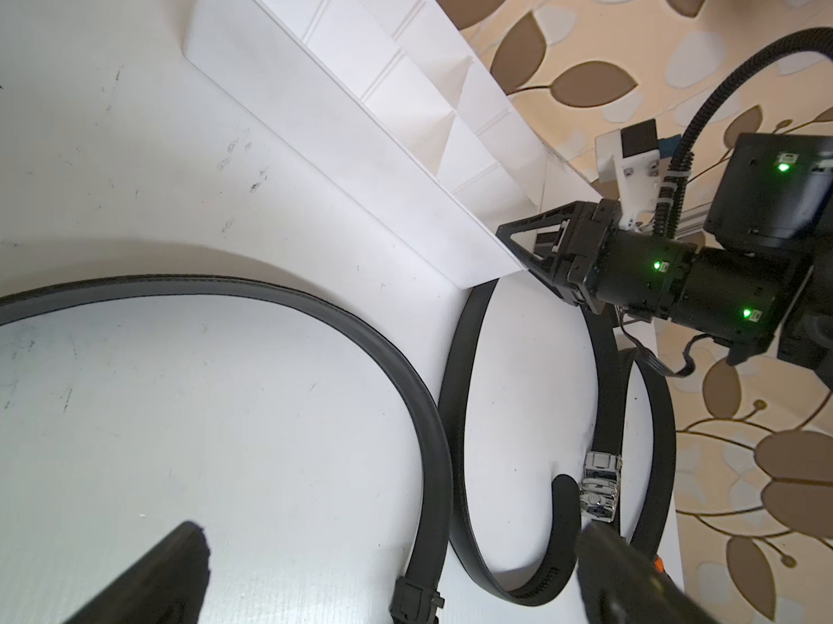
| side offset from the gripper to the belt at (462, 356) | 2.7in to the right. |
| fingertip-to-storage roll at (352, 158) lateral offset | 1.2in to the left. |
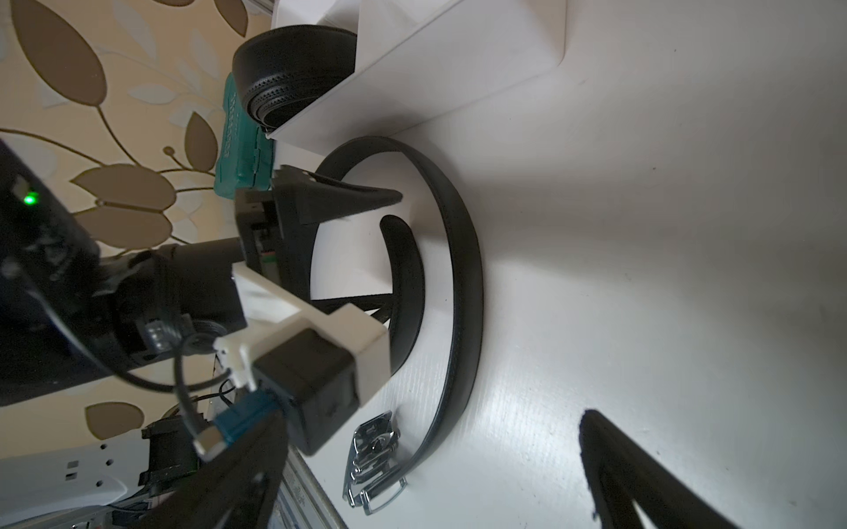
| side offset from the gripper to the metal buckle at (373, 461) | 1.8in to the left. |
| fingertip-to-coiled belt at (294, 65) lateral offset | 4.8in to the left. |
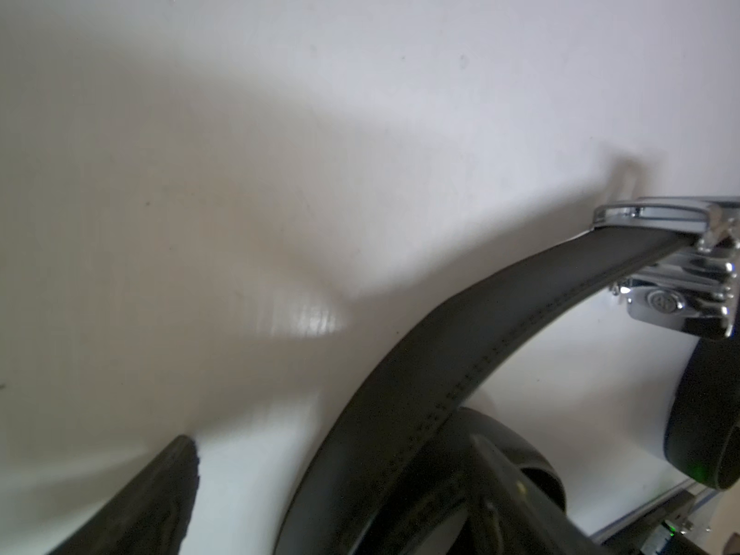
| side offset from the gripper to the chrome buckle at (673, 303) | 6.5in to the right. |
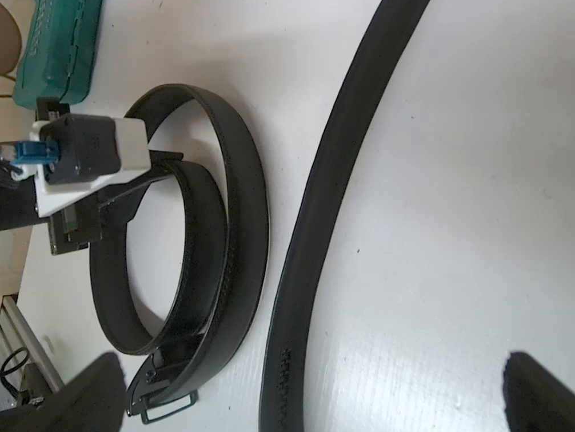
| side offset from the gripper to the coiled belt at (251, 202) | 1.5in to the left. |
